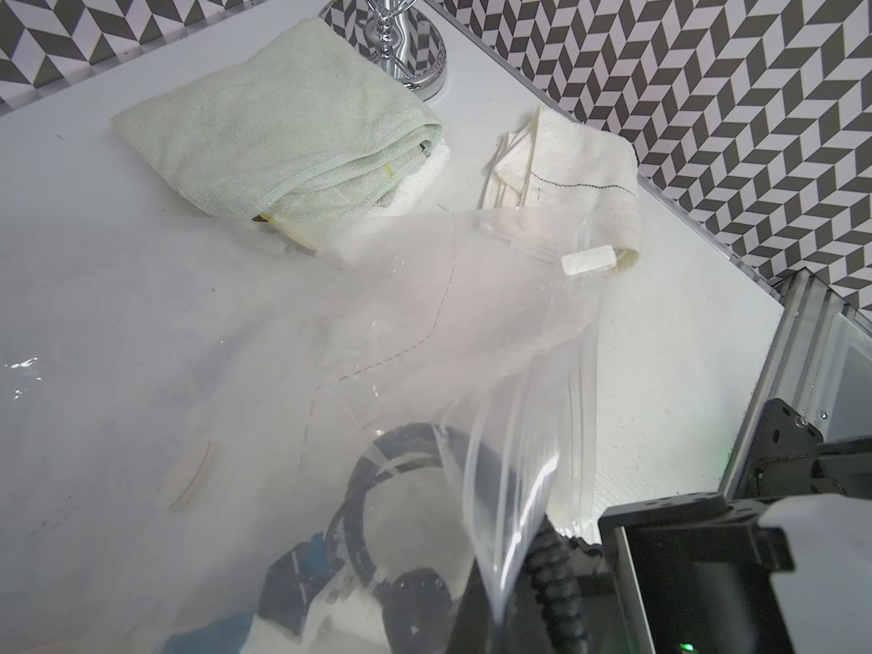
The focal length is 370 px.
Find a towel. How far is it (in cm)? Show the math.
Location: (292, 134)
Edges: (180, 194), (400, 84)
Span in pixels = sqrt((400 - 180)^2 + (194 - 84)^2) = 246 px
True span ≈ 21.3 cm
Distance = focal length * true span / span in pixels = 370 * 21.3 / 246 = 32.0 cm
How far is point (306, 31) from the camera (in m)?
0.367
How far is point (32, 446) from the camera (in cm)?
24.5
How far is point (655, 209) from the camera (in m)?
0.447
